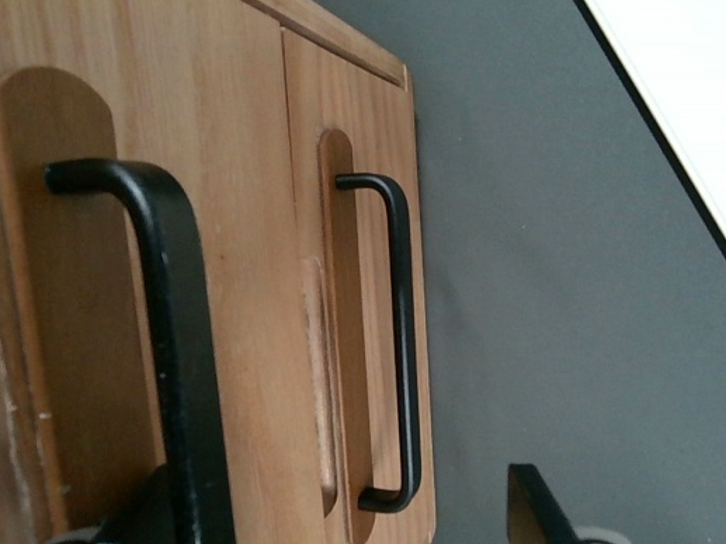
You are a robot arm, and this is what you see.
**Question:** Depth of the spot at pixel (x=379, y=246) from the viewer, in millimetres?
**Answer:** The spot at pixel (x=379, y=246) sits about 309 mm away.

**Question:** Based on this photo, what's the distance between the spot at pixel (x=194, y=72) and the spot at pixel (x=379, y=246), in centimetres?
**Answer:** That's roughly 15.9 cm.

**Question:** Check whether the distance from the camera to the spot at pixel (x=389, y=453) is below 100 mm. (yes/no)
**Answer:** No.

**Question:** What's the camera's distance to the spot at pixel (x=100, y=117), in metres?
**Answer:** The camera is 0.135 m from the spot at pixel (x=100, y=117).

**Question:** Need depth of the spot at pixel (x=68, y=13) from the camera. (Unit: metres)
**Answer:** It's roughly 0.131 m from the lens.

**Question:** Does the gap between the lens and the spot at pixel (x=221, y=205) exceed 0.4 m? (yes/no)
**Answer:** No.

